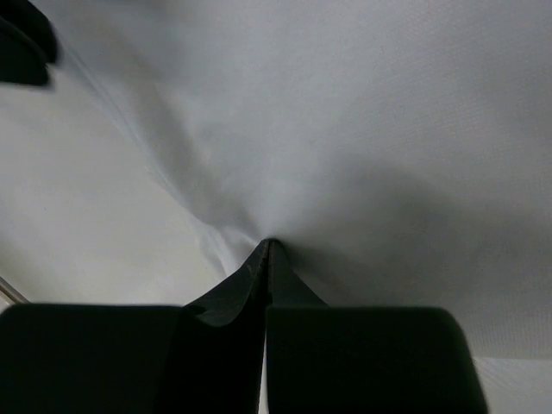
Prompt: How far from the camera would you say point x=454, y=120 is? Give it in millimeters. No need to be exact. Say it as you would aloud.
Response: ninety-nine millimetres

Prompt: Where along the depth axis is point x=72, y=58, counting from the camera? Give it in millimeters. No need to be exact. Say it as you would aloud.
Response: one hundred fifty-eight millimetres

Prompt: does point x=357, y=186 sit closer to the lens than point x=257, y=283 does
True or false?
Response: false

